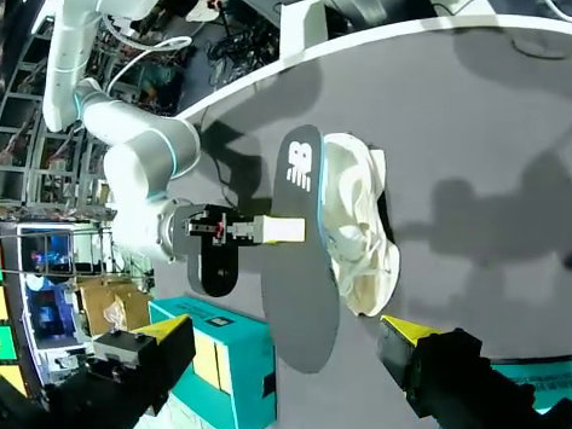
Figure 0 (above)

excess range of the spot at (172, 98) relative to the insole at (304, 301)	7.1 ft
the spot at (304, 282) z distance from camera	0.8 ft
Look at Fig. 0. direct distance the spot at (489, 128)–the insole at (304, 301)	1.3 ft
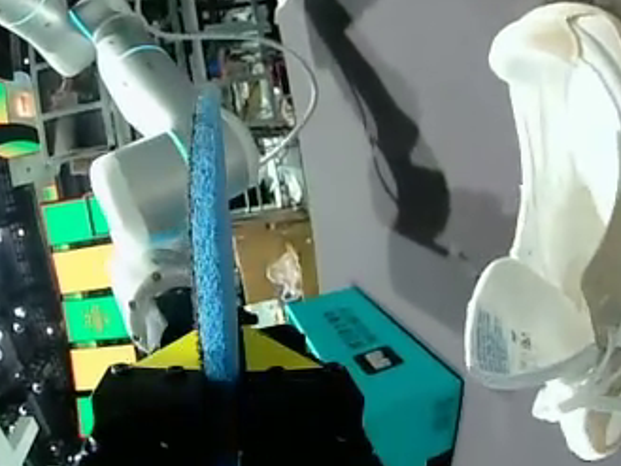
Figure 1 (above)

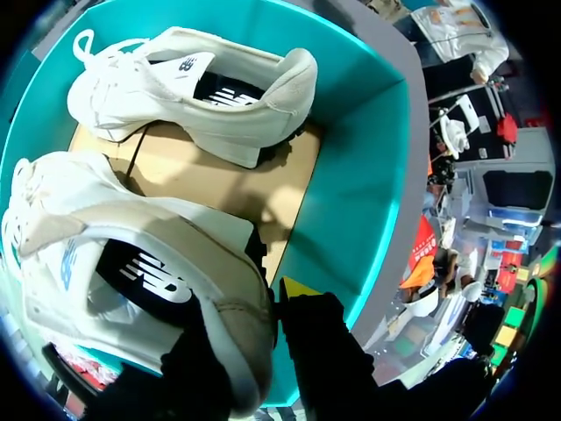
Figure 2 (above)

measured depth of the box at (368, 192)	0.4 ft
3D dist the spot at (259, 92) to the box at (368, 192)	0.4 ft
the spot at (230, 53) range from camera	0.4 ft
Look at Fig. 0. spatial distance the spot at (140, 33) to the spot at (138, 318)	14.8 ft
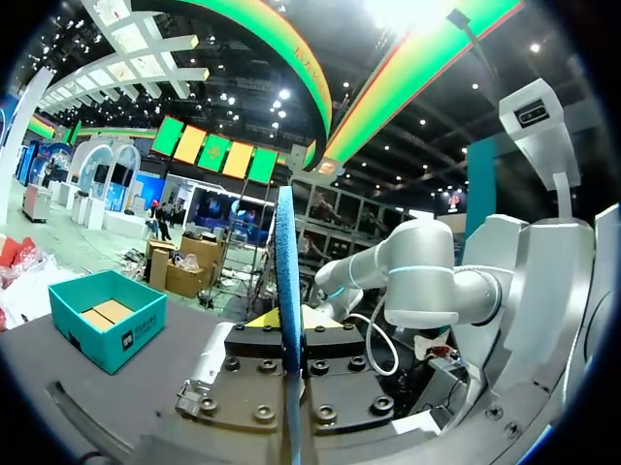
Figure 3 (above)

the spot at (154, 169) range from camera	18.3 ft
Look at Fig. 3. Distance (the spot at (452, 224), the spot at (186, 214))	29.0 ft
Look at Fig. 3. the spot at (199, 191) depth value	19.8 ft
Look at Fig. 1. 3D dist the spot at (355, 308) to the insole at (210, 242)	2.0 ft
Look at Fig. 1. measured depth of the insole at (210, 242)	0.3 ft
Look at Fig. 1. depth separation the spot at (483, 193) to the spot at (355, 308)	1.1 ft
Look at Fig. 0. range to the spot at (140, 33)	10.2 ft
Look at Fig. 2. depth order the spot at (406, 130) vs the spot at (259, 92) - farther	The spot at (259, 92)
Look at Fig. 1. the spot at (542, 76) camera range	0.5 ft
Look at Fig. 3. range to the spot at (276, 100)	16.6 ft
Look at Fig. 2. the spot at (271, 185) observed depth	0.7 ft
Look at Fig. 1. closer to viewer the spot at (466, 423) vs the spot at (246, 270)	The spot at (466, 423)
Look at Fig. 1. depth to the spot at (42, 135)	6.0 ft
